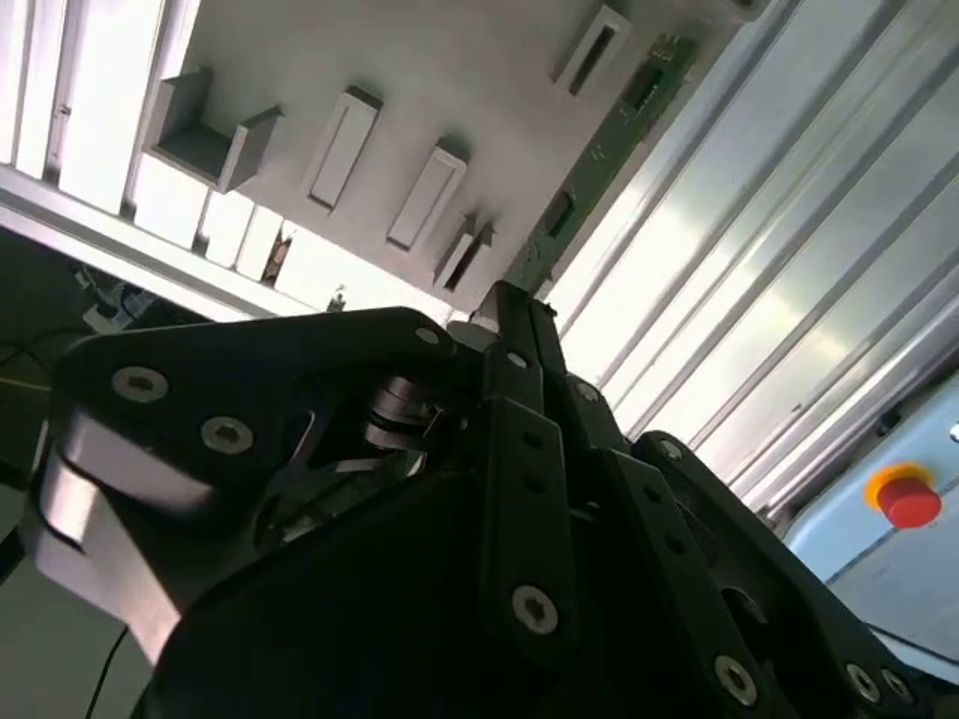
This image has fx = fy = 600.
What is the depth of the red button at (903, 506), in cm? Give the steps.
Actual span ≈ 2.7 cm
Edge pixels: (889, 518), (928, 487)
Span in pixels = √((928 - 889)² + (518 - 487)²) = 50 px
Distance = focal length · actual span / span in pixels = 600 · 2.7 / 50 = 32.4 cm
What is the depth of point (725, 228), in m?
0.31
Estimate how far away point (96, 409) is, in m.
0.07
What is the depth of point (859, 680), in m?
0.08
